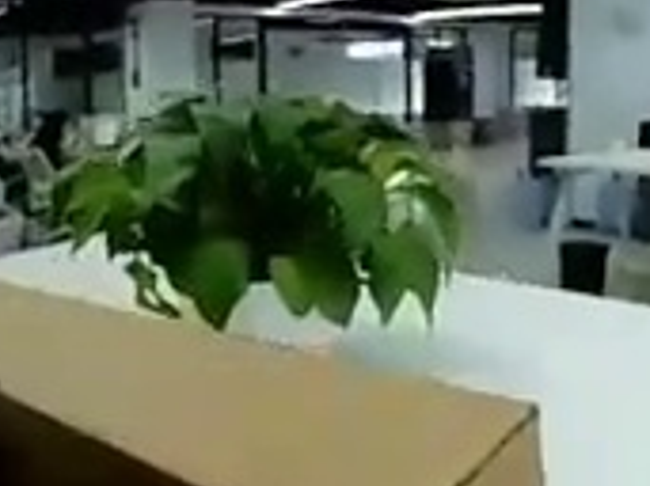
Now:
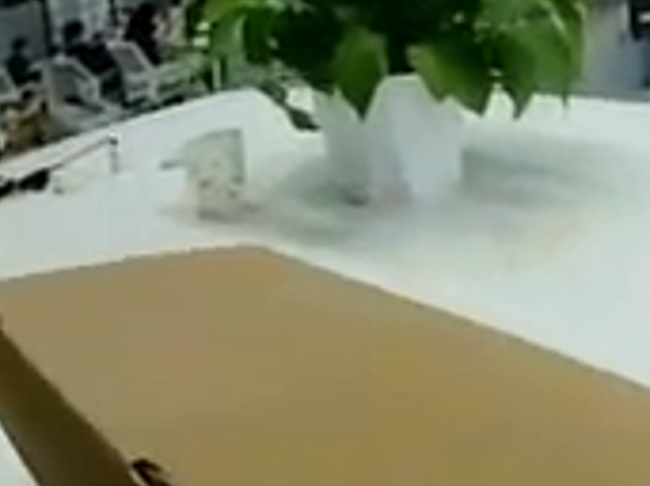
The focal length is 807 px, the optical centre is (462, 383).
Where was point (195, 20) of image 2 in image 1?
[64, 199]
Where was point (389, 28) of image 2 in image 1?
[253, 235]
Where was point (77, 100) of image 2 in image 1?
out of view
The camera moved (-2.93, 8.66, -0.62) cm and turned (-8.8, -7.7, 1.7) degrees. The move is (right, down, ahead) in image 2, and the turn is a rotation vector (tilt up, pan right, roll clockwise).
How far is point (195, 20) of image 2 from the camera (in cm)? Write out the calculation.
In image 1: (64, 199)
Lens distortion: too large to triangulate
Depth by eye ~ 67.2 cm
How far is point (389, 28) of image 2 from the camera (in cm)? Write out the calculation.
In image 1: (253, 235)
Lens distortion: too large to triangulate
Depth by eye ~ 64.2 cm
